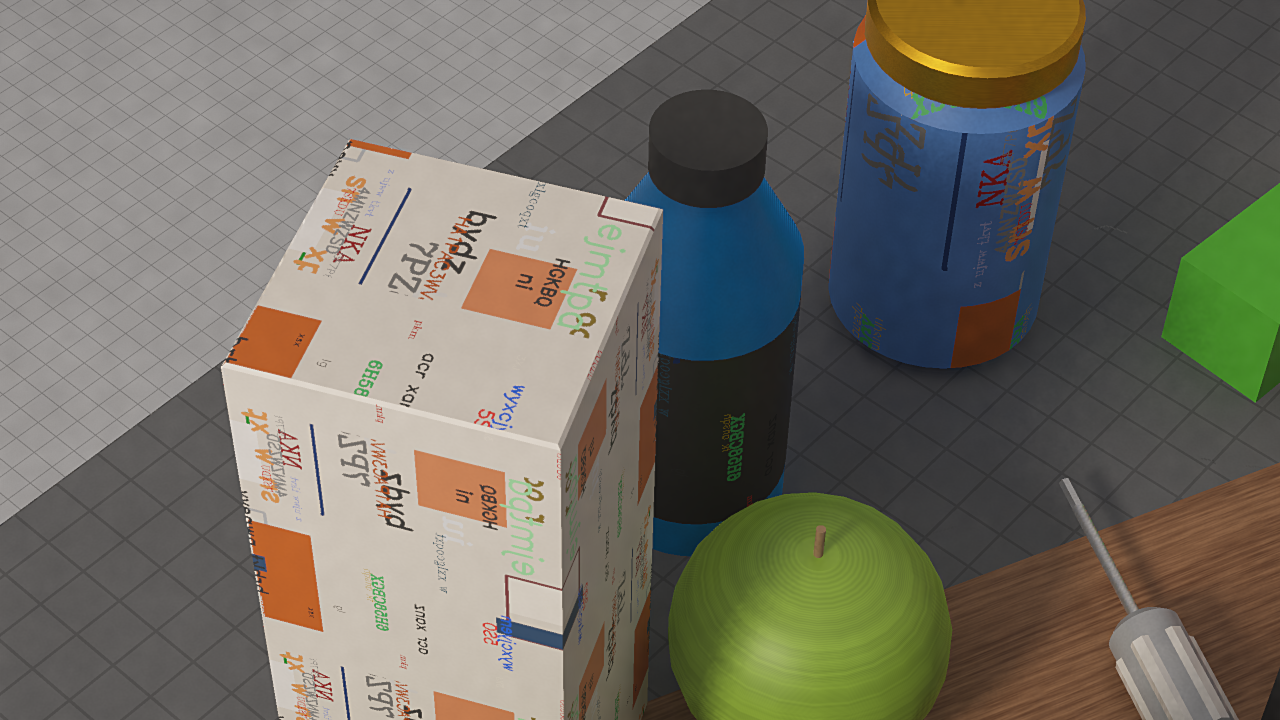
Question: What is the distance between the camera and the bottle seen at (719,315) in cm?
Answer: 63.6 cm

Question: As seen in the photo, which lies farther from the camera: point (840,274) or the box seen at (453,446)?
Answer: Point (840,274)

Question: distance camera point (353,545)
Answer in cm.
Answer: 53.3 cm

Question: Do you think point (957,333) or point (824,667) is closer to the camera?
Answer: Point (824,667)

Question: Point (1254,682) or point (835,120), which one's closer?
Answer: Point (1254,682)

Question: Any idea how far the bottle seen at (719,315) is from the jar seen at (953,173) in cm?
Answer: 9.6 cm

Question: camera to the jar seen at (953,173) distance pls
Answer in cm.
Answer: 69.1 cm

